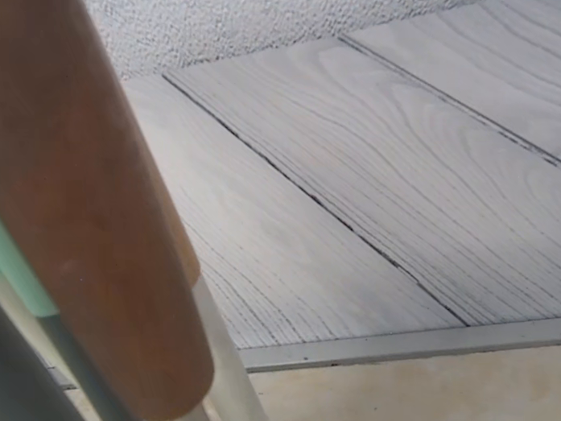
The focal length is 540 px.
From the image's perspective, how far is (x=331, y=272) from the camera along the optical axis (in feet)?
1.429

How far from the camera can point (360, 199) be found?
15.65 inches

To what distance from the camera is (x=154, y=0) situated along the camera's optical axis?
334mm

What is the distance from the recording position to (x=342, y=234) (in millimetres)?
415

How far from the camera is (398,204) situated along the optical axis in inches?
15.61

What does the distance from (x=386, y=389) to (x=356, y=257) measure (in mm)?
98

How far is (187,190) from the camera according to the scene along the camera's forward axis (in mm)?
409

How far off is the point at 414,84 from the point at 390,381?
0.708 feet

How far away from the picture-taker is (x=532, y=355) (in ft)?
1.345

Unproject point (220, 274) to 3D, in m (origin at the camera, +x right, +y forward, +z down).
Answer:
(-0.050, 0.449, 0.051)

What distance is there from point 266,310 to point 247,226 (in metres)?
0.083

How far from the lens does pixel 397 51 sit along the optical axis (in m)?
0.335

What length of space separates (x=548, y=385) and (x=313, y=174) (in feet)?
0.729

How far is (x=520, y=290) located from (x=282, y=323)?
0.642 feet

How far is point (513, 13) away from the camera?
31.3cm

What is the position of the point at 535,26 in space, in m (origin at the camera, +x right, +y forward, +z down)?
(0.149, 0.315, -0.100)

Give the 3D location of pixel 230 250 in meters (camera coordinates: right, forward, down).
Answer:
(-0.040, 0.436, 0.031)

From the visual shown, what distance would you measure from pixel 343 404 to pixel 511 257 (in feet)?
0.548
